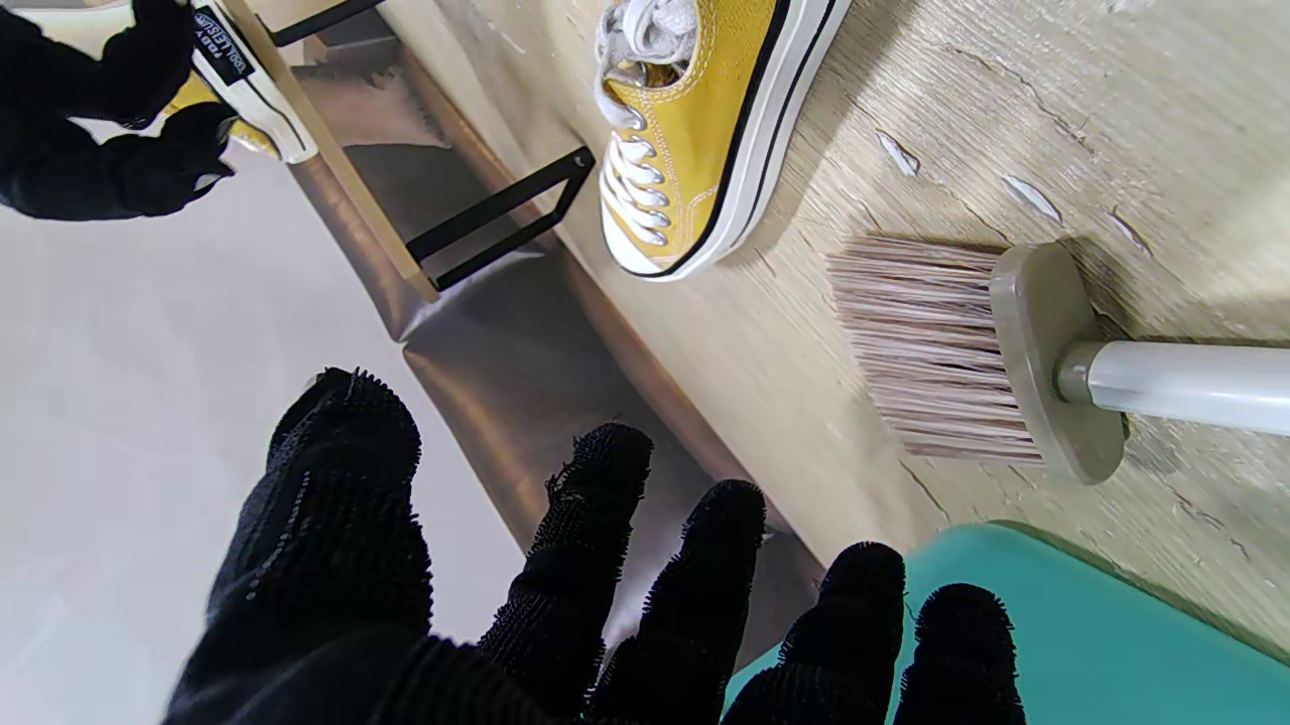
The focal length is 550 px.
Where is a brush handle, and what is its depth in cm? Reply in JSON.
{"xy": [1188, 387], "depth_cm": 11.8}
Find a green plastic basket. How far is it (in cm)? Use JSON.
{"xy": [1108, 625], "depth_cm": 17.5}
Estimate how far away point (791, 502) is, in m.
0.440
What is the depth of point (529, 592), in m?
0.103
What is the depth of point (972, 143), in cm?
15.3
